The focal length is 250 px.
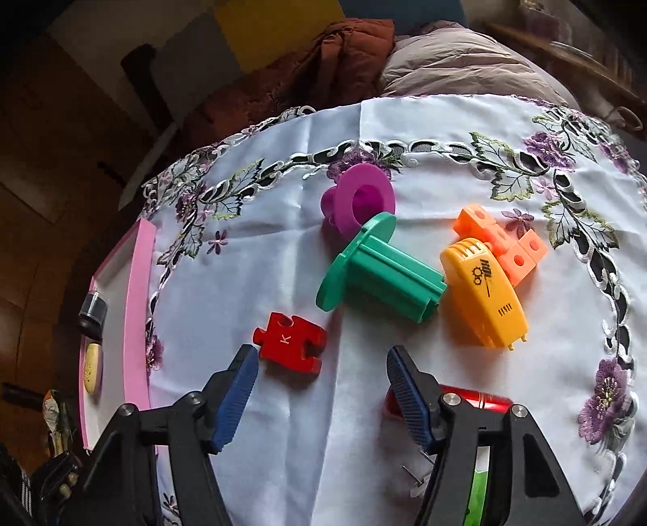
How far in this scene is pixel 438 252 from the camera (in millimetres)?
155

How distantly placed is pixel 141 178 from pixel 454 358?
95.0 centimetres

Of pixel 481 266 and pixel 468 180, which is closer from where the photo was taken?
pixel 481 266

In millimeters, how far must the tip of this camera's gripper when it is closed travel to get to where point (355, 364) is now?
26

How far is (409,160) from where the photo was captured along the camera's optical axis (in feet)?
0.627

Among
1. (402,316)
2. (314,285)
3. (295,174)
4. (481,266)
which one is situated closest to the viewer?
(481,266)

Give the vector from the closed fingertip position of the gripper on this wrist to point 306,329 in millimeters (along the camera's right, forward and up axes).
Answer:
(-10, 16, 9)

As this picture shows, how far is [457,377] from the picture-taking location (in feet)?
0.394

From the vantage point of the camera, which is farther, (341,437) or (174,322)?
(174,322)

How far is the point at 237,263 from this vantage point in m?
0.206

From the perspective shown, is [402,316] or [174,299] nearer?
[402,316]

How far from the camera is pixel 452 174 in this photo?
6.81 inches

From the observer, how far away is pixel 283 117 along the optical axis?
0.313 metres

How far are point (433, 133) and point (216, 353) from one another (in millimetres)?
283

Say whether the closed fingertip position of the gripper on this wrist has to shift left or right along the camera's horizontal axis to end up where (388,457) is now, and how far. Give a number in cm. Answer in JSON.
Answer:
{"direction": "right", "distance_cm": 3.6}

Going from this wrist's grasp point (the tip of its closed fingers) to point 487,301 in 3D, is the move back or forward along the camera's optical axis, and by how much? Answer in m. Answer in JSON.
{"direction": "back", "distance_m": 0.023}

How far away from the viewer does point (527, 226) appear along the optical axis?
134 millimetres

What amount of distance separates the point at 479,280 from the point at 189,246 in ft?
0.870

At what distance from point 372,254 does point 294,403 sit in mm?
102

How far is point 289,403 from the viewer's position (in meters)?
0.144

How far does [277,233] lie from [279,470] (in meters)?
0.182

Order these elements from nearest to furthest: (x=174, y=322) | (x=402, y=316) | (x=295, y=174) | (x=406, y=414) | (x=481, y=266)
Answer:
(x=406, y=414), (x=481, y=266), (x=402, y=316), (x=174, y=322), (x=295, y=174)

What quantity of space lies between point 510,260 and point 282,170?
222 mm

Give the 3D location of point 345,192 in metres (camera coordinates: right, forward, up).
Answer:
(0.014, 0.144, 0.055)

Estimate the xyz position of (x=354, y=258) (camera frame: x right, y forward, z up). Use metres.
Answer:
(0.018, 0.135, 0.013)

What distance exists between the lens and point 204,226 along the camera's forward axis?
247 millimetres

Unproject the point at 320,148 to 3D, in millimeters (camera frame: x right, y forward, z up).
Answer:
(-2, 237, 143)
